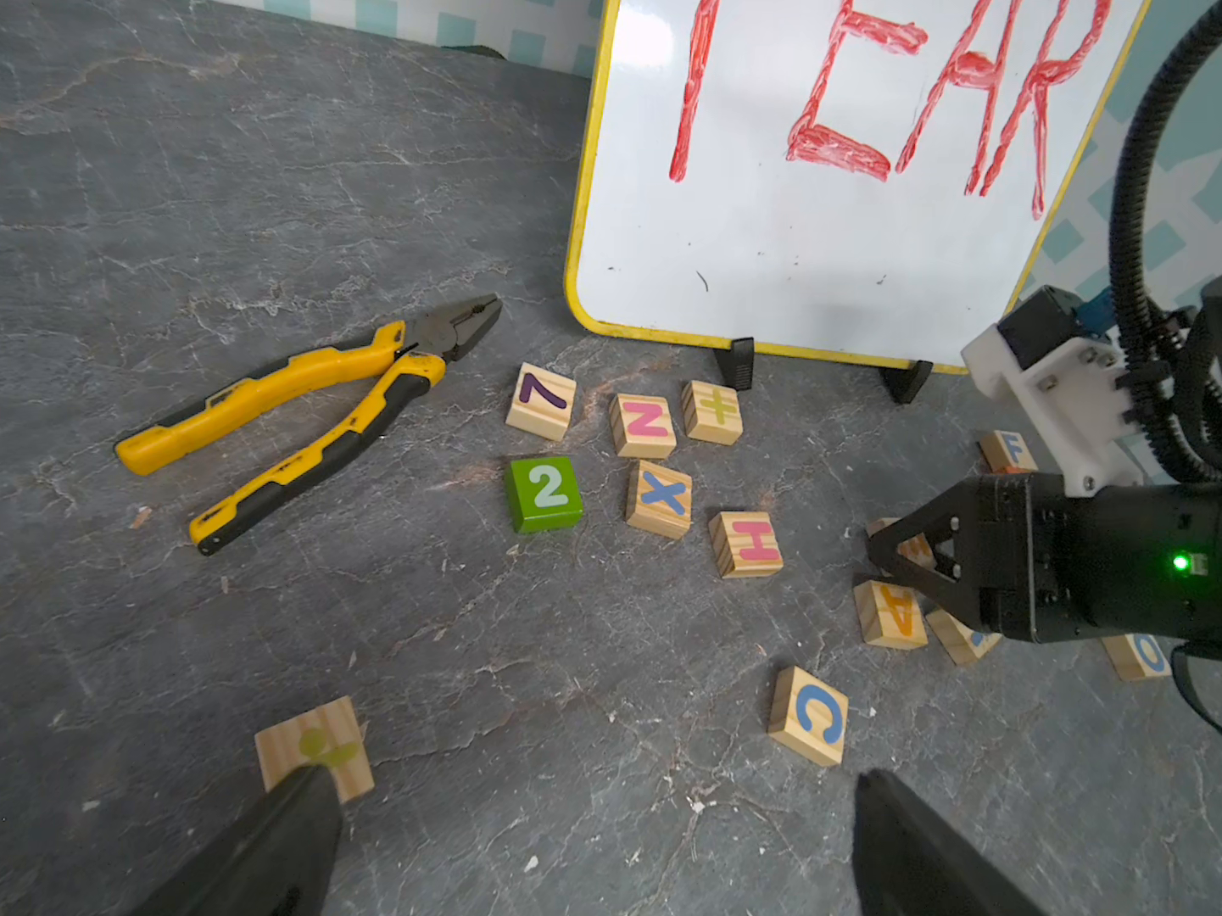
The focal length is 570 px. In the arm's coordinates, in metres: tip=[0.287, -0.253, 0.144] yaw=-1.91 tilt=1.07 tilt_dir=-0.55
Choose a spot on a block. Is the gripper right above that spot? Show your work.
Block: at (889, 615)
Going straight down, the gripper lands at: (459, 834)
Offset right in the picture ≈ 0.211 m
Offset up in the picture ≈ 0.094 m
Picture right, in the arm's axes = (cos(yaw), sin(yaw)) = (cos(-1.91), sin(-1.91)) = (-0.333, -0.943)
Picture up, in the arm's axes = (-sin(yaw), cos(yaw)) = (0.943, -0.333)
Move = offset right · picture right + offset up · picture up = 0.211 · (-0.333, -0.943) + 0.094 · (0.943, -0.333) = (0.018, -0.230) m
New position = tip + move = (0.287, -0.253) + (0.018, -0.230) = (0.305, -0.483) m
Length of the move = √(0.018² + (-0.230)²) = 0.231 m
Lined up (within 0.02 m)? 0.231 ≥ 0.02, so no
